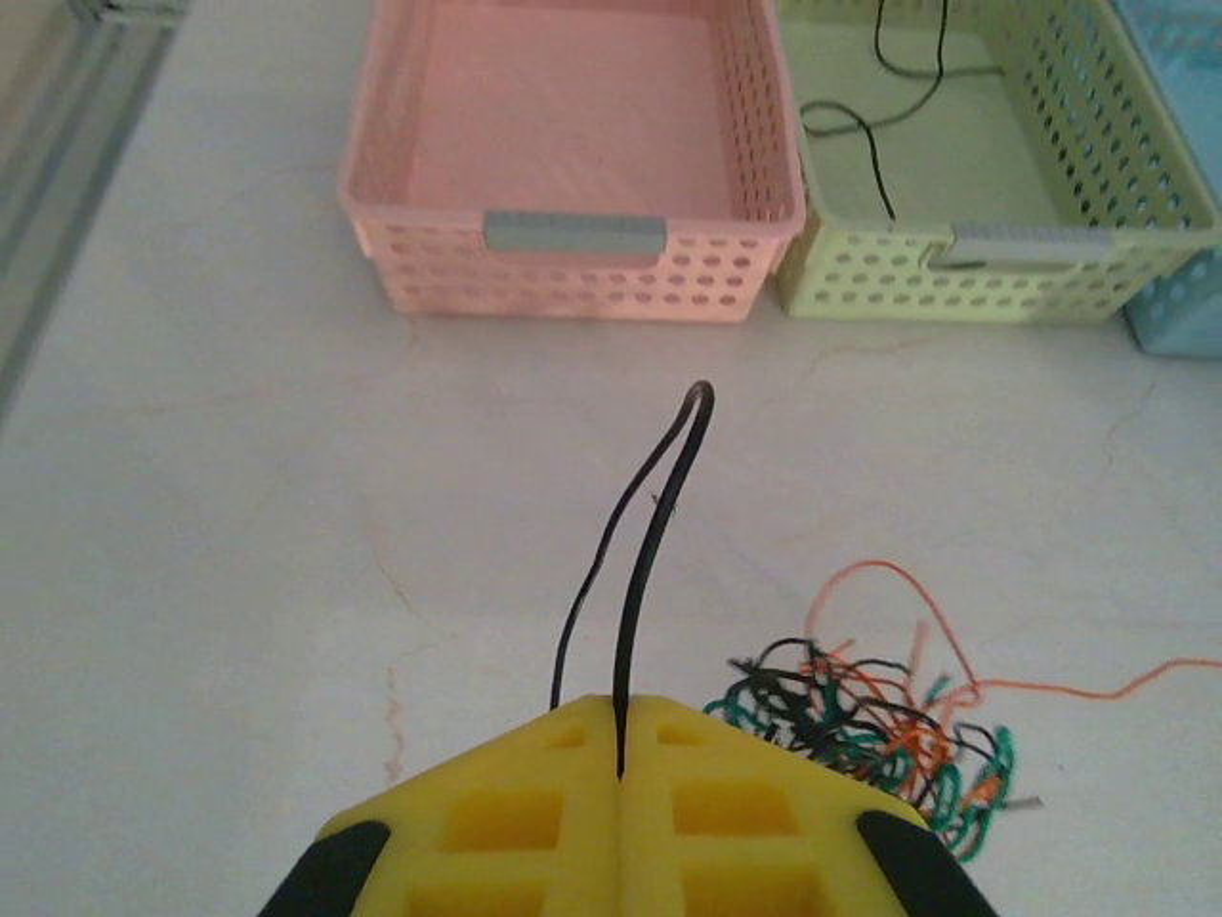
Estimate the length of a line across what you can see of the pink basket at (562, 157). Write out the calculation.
Physical size: about 20.8 cm
Edge pixels: (346, 160), (797, 160)
Size in the image = 797 - 346 = 451 px
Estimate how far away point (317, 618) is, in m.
0.321
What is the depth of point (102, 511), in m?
0.334
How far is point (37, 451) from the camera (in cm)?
34.4
